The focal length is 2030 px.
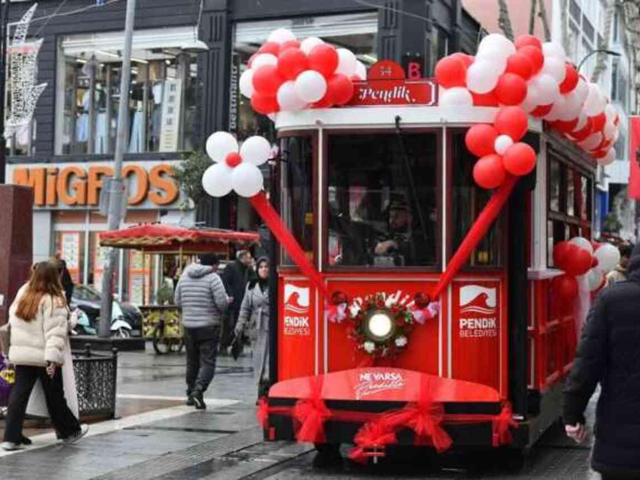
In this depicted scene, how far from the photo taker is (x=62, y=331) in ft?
55.7

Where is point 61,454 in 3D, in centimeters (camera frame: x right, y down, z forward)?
(-215, 178, 1684)

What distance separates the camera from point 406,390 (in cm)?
1513

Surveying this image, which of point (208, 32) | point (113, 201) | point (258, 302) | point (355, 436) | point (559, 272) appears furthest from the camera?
point (208, 32)

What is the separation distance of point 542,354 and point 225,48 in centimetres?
3435

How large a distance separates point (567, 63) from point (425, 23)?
30.5 meters

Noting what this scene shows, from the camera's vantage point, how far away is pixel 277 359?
16384 mm

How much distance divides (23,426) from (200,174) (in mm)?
30343

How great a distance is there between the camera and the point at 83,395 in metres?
20.0

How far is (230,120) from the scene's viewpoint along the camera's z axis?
5030 cm

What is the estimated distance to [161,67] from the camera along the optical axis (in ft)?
174

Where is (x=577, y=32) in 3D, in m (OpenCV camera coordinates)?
(8.71, -7.01, 68.84)

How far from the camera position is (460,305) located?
1548cm

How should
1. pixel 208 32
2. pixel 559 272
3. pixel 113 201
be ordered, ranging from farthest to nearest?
pixel 208 32
pixel 113 201
pixel 559 272

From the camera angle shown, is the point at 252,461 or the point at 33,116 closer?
the point at 252,461

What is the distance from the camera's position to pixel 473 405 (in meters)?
15.1

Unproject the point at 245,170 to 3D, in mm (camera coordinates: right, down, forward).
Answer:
(-578, -534, 15736)

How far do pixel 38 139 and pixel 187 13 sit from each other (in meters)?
6.54

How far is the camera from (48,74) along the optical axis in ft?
182

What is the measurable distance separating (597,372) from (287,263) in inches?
303

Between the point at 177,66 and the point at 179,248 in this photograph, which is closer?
the point at 179,248

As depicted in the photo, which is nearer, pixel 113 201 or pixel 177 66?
pixel 113 201

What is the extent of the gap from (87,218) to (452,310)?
40.0 meters
